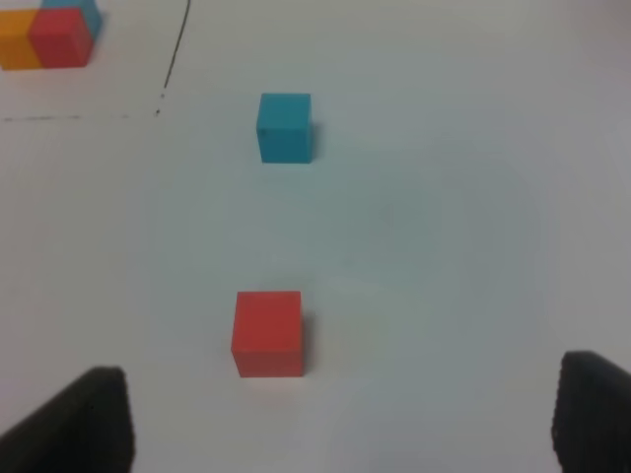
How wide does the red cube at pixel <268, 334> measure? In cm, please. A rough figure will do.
Somewhere near 4 cm.
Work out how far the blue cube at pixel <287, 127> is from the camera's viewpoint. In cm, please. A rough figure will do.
45 cm or so.
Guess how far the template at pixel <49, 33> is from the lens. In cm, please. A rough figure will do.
About 53 cm from the camera.
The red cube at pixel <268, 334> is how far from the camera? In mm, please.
344 mm or so.
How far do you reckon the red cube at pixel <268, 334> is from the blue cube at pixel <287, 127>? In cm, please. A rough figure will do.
About 18 cm.
